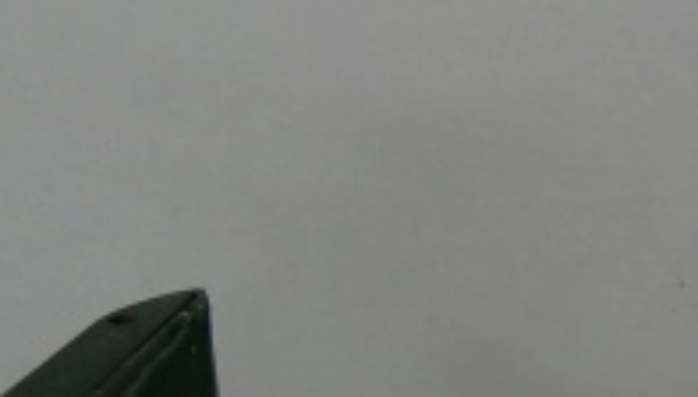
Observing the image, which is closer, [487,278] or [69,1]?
[487,278]

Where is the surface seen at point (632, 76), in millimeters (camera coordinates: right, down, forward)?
(65, -28, 171)

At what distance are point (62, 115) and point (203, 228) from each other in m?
0.047

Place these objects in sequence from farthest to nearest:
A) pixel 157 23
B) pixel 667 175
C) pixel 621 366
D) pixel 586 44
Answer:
pixel 157 23, pixel 586 44, pixel 667 175, pixel 621 366

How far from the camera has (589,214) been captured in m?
0.153

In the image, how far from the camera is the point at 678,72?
0.557ft

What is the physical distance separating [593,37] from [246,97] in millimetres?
81

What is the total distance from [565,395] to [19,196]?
0.392ft

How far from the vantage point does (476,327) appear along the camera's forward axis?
5.63 inches

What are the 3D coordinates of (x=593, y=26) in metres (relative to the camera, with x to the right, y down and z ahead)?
(0.058, -0.041, 0.181)

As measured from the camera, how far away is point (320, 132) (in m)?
0.174

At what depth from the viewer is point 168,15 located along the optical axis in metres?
0.201

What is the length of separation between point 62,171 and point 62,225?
1.4 centimetres

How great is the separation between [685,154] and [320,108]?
3.17 inches

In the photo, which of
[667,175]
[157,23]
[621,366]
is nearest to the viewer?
[621,366]

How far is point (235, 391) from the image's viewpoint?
144 millimetres

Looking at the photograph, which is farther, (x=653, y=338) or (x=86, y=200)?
(x=86, y=200)

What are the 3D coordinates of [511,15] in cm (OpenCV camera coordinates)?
(4.0, -4.4, 18.6)

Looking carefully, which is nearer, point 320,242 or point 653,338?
point 653,338

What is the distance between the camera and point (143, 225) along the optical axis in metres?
0.167

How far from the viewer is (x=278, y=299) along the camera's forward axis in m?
0.153

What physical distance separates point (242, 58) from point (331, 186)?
0.141 feet

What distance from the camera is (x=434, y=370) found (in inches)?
5.51
